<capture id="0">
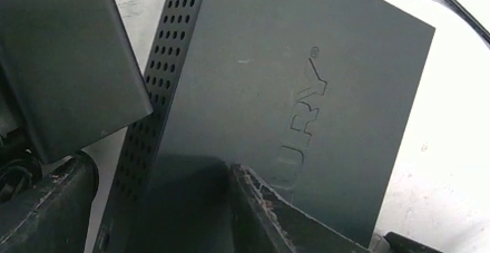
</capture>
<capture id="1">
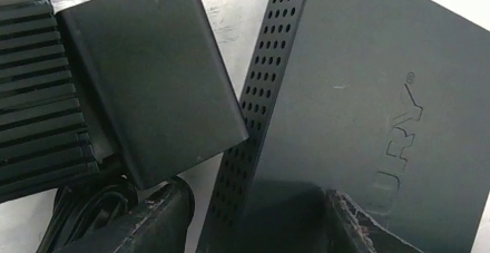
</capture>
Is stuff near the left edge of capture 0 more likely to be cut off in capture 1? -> no
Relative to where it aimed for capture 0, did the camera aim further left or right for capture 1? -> left
